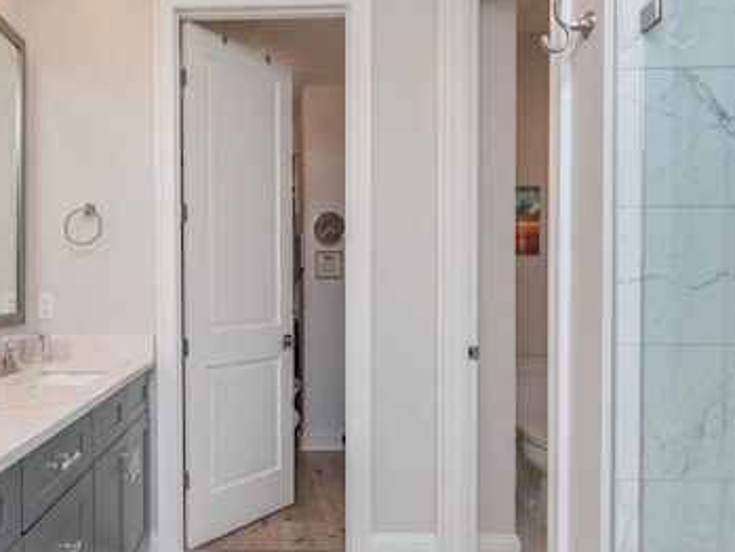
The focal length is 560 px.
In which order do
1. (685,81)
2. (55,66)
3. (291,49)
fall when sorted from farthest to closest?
1. (291,49)
2. (55,66)
3. (685,81)

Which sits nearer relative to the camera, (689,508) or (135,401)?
(689,508)

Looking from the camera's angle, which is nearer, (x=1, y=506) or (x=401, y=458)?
(x=1, y=506)

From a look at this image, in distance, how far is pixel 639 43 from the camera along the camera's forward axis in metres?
1.27

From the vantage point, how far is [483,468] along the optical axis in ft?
8.13

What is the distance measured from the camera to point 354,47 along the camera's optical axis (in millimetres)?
2365

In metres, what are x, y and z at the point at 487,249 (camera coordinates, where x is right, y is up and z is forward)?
(0.46, 0.11, 2.48)

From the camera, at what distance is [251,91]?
262 centimetres

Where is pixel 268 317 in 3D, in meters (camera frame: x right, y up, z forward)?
(-0.50, -0.20, 2.70)

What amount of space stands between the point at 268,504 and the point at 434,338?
3.90 feet

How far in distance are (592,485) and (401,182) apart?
1.42 m

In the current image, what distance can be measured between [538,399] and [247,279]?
169cm

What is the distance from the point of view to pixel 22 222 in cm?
203

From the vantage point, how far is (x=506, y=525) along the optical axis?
2.52 metres

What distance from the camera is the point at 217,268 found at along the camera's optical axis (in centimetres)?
243

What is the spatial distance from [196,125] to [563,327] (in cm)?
169

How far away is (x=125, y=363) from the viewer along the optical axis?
2.08 meters

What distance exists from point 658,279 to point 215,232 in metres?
1.69

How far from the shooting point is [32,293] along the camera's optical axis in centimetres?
211

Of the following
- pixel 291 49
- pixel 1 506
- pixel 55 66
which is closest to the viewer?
pixel 1 506

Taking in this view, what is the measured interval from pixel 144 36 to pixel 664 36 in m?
1.85

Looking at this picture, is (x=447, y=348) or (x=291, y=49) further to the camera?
(x=291, y=49)

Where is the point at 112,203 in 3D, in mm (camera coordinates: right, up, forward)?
(-1074, 308, 2187)
